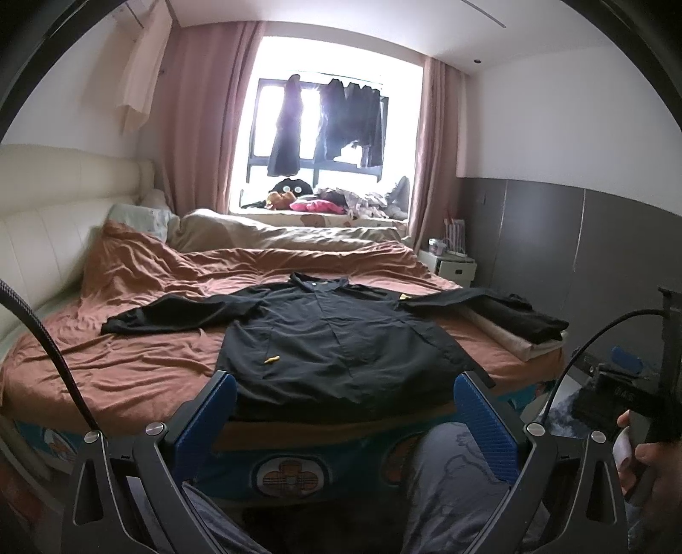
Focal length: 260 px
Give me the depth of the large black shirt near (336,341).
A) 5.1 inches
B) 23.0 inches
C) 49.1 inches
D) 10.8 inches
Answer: B) 23.0 inches
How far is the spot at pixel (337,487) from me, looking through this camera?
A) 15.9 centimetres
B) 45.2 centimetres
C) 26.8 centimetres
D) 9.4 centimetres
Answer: B) 45.2 centimetres
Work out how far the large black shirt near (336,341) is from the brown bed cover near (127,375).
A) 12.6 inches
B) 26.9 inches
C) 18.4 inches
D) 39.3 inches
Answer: C) 18.4 inches
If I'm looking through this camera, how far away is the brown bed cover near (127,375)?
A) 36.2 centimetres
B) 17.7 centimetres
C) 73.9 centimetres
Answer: A) 36.2 centimetres
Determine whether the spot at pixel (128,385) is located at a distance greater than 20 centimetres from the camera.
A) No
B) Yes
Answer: B) Yes
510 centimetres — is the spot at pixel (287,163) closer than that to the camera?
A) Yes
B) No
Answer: A) Yes
